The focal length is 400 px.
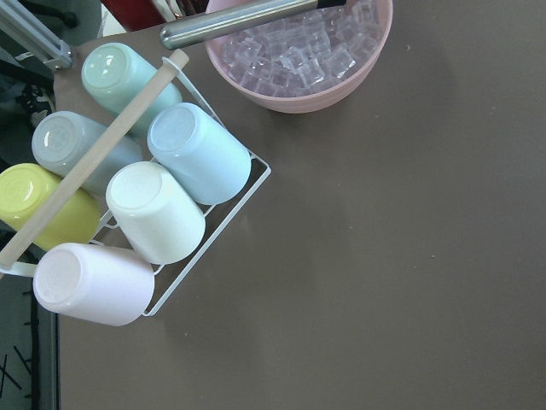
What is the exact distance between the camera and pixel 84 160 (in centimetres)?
32.0

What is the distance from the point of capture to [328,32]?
43.7cm

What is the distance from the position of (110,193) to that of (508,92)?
17.00 inches

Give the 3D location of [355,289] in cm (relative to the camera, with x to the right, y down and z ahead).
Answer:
(8.8, 8.8, 42.7)

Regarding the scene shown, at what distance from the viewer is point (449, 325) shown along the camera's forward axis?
402 mm

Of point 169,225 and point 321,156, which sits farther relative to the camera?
point 321,156

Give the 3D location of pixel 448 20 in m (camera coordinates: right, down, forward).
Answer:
(0.212, -0.227, 0.479)

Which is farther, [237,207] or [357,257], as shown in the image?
[237,207]

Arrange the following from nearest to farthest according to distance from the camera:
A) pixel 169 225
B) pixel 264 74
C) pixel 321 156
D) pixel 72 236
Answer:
pixel 169 225
pixel 72 236
pixel 264 74
pixel 321 156

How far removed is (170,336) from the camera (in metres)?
0.453

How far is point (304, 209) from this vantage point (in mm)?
458

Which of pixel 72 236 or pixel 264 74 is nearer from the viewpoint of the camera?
pixel 72 236

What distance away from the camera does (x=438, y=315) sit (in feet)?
1.332

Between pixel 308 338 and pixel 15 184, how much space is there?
1.036 ft

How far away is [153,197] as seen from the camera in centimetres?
32.3

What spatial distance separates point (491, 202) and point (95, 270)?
394 mm

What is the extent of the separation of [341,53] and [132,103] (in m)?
0.222

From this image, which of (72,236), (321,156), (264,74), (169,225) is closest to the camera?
(169,225)

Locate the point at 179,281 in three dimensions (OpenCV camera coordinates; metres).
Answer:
(-0.110, 0.087, 0.465)

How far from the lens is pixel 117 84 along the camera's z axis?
358 mm

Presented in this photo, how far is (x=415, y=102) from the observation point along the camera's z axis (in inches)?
18.21

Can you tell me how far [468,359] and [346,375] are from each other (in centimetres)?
12.1

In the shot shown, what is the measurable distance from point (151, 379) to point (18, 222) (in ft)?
0.739
